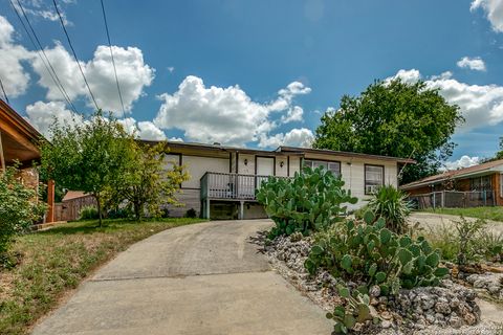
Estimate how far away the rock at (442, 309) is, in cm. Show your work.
Edges: (434, 308), (450, 308)
True span ≈ 19.8 cm
Span in pixels = 450 − 434 = 16 px
Focal length ≈ 320 px
Distance = focal length × true span ÷ span in pixels = 320 × 19.8 ÷ 16 = 396.0 cm
